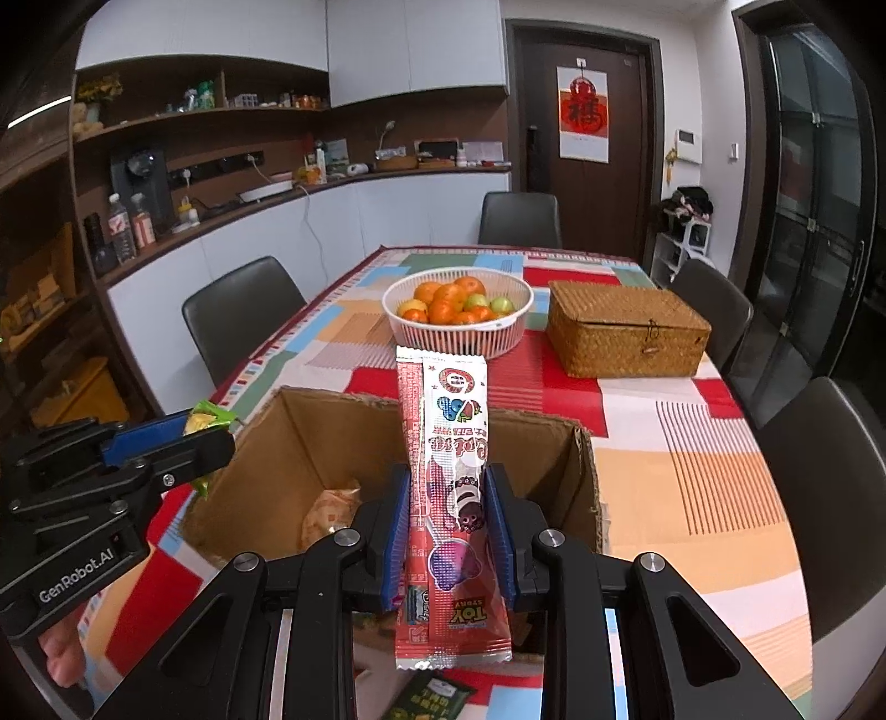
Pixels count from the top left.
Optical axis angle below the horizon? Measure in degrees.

34 deg.

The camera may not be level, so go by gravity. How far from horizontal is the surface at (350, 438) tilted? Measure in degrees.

88 deg.

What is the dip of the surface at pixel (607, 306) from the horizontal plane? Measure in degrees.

1 deg.

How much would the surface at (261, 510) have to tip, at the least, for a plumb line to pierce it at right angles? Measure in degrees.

89 deg.

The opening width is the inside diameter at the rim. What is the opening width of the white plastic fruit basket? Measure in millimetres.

251 mm.

